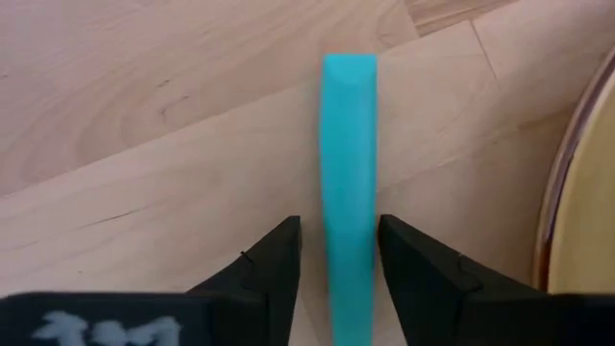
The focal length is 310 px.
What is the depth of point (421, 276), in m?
0.073
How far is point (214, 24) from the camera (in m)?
0.115
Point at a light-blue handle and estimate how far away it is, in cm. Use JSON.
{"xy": [349, 107], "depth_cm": 9.7}
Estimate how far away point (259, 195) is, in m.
0.111
